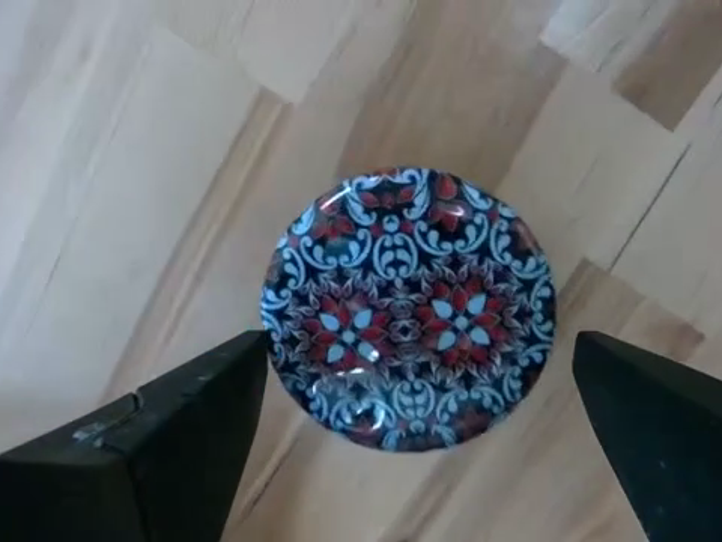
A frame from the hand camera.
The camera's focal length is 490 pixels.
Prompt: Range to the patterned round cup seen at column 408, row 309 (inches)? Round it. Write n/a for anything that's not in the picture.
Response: 4 inches

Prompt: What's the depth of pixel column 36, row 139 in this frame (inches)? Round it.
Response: 6 inches

